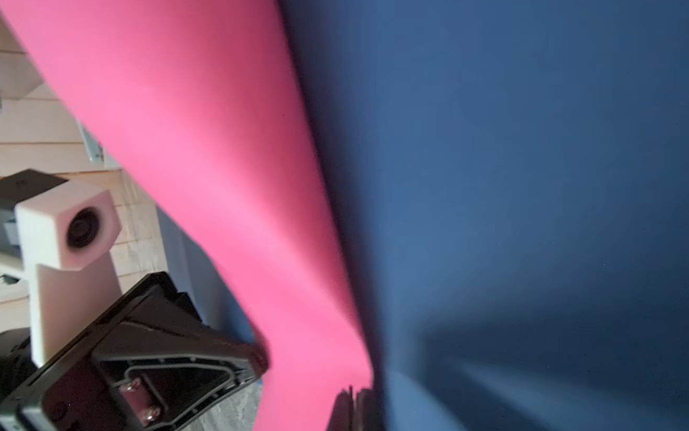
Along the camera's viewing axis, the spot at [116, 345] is 179 millimetres out.
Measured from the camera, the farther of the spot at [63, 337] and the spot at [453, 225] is the spot at [63, 337].
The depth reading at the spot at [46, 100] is 609 millimetres.
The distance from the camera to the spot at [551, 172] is 61 millimetres.
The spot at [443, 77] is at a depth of 69 millimetres.
